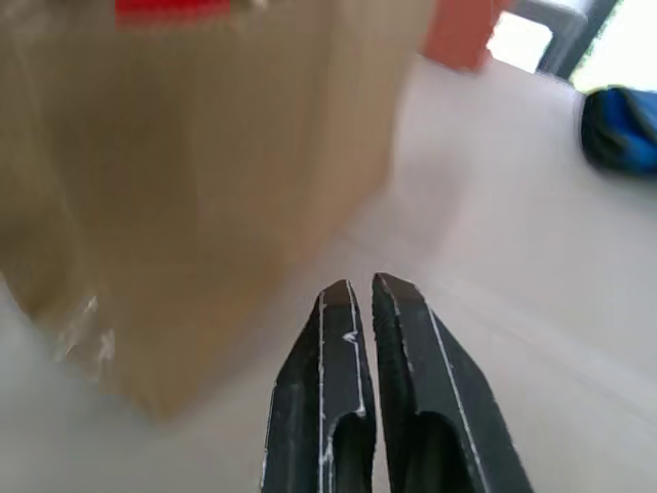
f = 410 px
Which would the camera see as farther away: point (608, 90) or point (596, 392)? -> point (608, 90)
Distance of point (306, 337) from the lens? -> roughly 7.2 cm
What's the camera depth reading for point (448, 197)? -> roughly 27.7 cm
Which of the two, point (392, 321) or point (606, 173), is further from the camera? -> point (606, 173)
what depth is point (529, 359) at -> roughly 20.0 cm
Estimate the real-world distance between point (529, 359) and point (606, 173). -> roughly 23.1 cm
